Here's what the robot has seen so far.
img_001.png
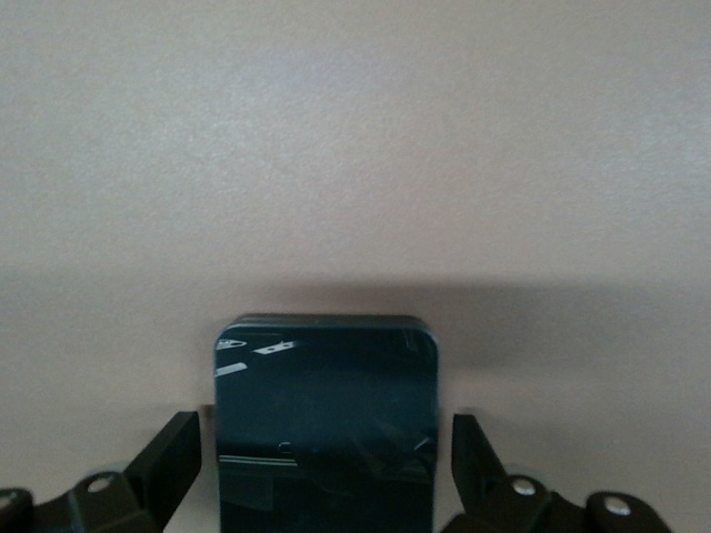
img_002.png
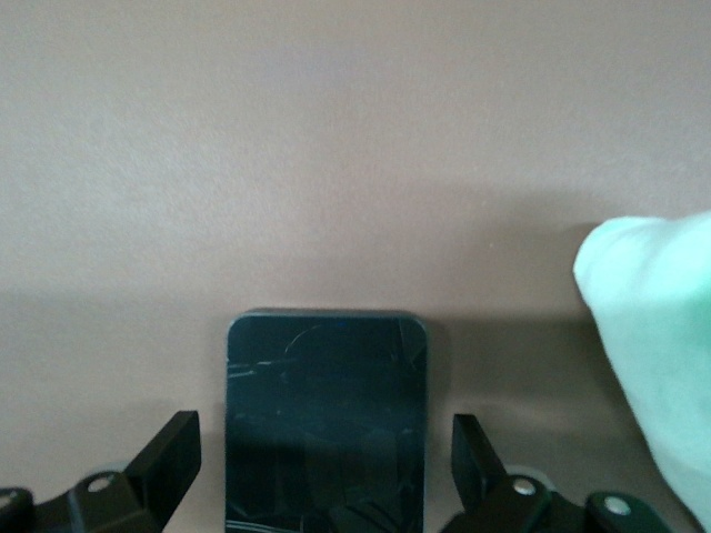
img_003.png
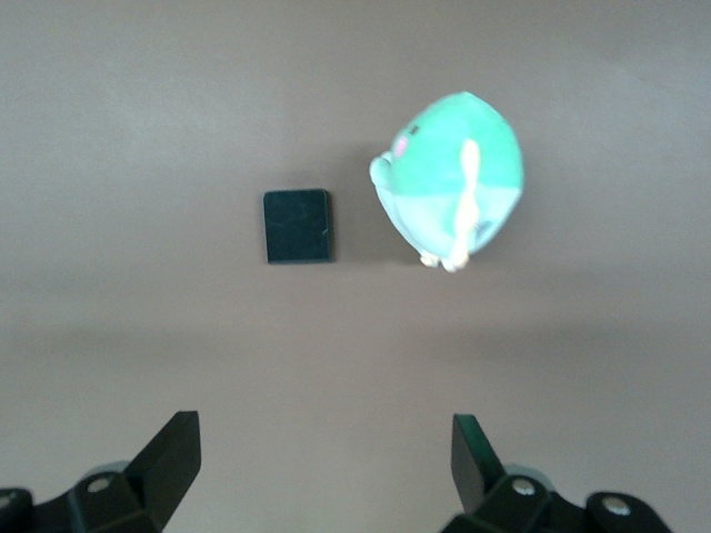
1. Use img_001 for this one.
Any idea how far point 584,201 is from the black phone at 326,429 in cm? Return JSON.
{"answer_cm": 11.6}
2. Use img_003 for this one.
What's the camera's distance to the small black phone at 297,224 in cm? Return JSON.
{"answer_cm": 48.1}
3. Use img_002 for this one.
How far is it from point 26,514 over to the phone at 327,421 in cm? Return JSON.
{"answer_cm": 8.5}
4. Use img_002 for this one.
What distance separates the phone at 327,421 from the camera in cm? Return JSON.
{"answer_cm": 15.3}
